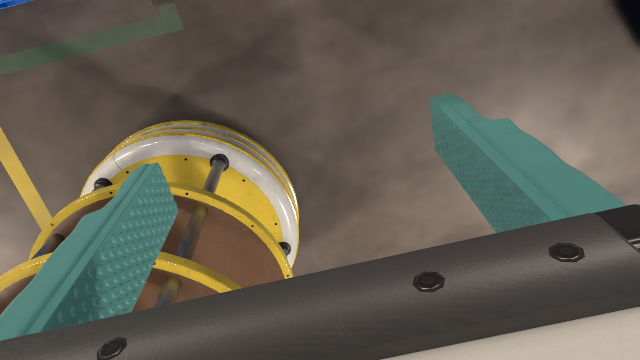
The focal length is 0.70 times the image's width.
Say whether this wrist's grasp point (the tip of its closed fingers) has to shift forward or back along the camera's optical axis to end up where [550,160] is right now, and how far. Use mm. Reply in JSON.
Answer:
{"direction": "back", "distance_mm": 72}

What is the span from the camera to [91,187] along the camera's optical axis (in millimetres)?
1139

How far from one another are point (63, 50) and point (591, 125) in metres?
1.501

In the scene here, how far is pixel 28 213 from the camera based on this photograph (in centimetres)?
138.1

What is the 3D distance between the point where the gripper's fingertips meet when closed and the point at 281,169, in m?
1.089

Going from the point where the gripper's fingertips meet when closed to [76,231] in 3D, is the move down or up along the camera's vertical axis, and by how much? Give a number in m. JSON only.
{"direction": "down", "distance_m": 0.025}

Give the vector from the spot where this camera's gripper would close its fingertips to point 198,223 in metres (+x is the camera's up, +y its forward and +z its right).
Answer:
(-0.090, 0.654, -0.217)

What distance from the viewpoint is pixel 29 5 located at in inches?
44.51

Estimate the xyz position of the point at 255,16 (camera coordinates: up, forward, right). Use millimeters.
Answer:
(423, 1168, -167)

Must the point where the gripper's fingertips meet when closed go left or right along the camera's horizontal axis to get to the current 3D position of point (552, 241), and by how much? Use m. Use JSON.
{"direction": "right", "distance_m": 0.045}

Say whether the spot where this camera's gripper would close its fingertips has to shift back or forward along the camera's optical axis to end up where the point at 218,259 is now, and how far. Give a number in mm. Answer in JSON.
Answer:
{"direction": "forward", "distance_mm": 773}

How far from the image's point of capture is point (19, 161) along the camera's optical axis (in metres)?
1.307

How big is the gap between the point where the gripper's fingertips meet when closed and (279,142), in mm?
1145

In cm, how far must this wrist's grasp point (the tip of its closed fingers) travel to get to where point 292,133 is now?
113.4

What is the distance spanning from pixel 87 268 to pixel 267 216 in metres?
1.080

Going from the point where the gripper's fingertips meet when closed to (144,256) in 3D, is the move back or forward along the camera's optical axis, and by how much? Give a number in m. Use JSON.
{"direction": "back", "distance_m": 0.032}

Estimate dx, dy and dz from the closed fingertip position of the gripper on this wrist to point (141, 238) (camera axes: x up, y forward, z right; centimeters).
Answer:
(-2.9, -3.1, -5.2)

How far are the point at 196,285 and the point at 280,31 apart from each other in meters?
0.742

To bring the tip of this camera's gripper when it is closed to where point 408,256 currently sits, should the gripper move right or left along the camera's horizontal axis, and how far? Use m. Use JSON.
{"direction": "right", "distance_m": 0.023}

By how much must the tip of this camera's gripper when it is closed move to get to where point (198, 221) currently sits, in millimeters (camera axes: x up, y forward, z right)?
(-87, 659, -219)
